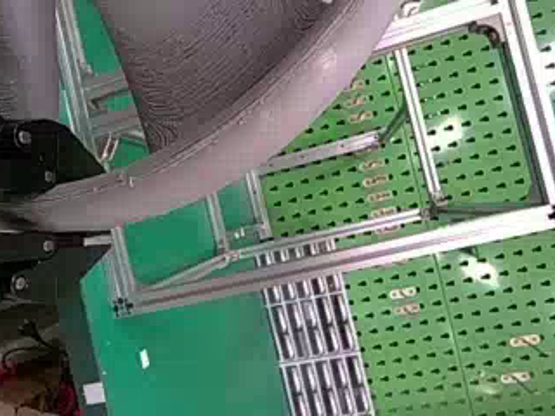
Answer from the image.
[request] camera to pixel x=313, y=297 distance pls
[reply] 1029 millimetres
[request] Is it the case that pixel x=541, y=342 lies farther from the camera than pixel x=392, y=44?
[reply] yes
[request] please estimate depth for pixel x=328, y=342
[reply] 1020 millimetres
